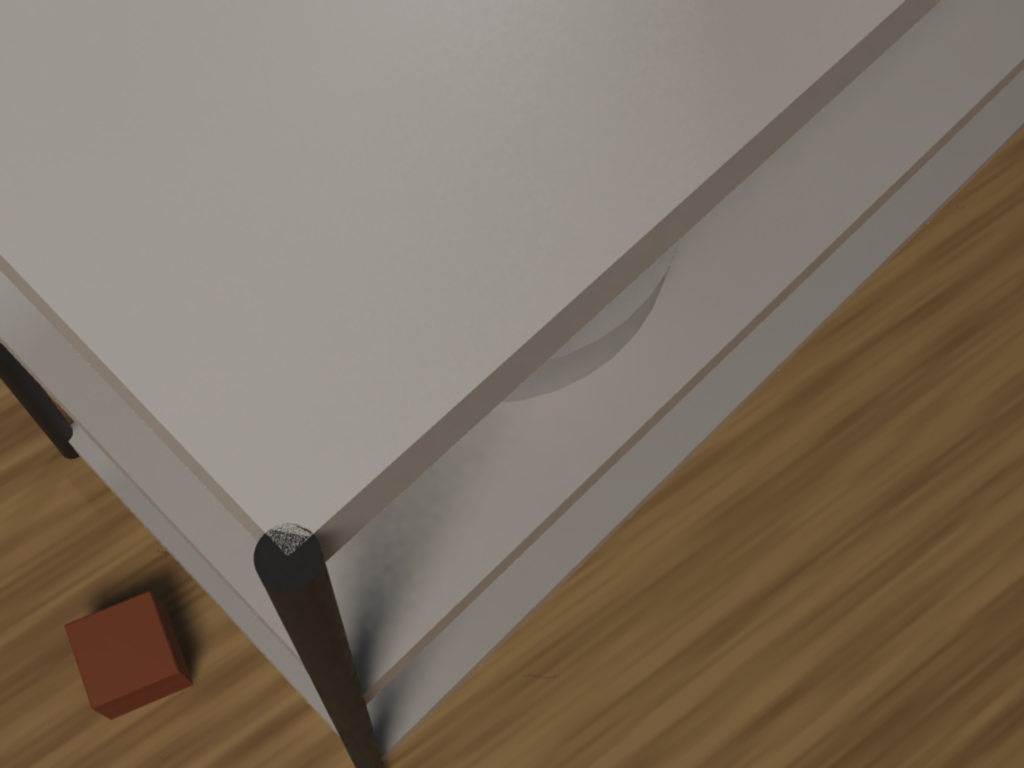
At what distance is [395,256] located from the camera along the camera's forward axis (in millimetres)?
186

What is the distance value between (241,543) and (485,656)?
165 millimetres

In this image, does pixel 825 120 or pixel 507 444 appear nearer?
pixel 507 444

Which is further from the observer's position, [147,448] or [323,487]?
[147,448]

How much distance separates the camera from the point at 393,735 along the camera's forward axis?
44.8 cm

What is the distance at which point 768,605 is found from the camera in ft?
1.61

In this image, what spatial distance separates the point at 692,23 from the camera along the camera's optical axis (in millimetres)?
204

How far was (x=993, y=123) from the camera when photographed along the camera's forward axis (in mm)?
553

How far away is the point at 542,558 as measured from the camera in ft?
1.55

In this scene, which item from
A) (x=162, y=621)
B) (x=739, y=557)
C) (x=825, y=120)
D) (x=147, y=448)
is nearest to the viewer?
(x=147, y=448)

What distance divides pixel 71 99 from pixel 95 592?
12.55 inches

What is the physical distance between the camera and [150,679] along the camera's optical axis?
17.22 inches

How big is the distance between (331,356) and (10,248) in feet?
0.15

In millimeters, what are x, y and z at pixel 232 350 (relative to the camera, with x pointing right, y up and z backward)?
(-38, 5, -180)

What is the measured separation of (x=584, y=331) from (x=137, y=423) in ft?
0.37

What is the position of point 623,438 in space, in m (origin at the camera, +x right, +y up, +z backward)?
(0.028, -0.014, -0.335)

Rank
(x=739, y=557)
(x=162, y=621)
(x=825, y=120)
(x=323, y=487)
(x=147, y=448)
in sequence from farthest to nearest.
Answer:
(x=739, y=557) > (x=162, y=621) > (x=825, y=120) > (x=147, y=448) > (x=323, y=487)

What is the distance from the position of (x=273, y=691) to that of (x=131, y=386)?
31.2 centimetres

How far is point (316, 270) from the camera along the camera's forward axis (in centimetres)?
18.5

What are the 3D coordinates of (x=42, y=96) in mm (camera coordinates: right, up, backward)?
(-68, 42, -192)

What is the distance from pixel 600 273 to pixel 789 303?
34.3 centimetres

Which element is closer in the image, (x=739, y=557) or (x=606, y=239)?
(x=606, y=239)

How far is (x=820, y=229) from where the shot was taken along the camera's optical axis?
1.184 ft
